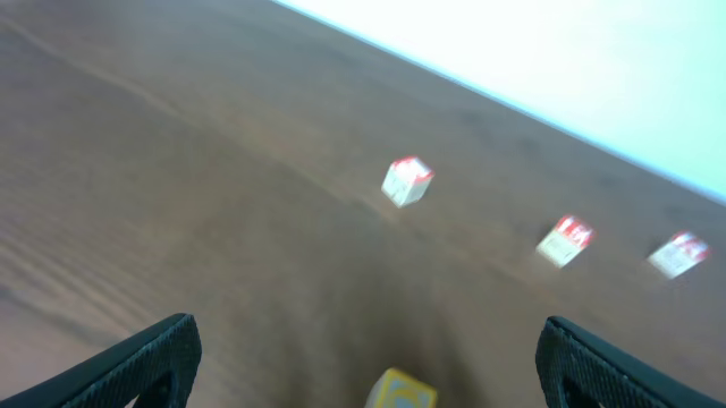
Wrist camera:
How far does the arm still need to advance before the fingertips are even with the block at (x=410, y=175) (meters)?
Around 0.238m

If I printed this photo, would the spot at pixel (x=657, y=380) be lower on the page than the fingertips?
Yes

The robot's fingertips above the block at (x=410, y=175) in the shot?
No

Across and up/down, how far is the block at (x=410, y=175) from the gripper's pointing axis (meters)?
0.040m to the right, 0.050m down

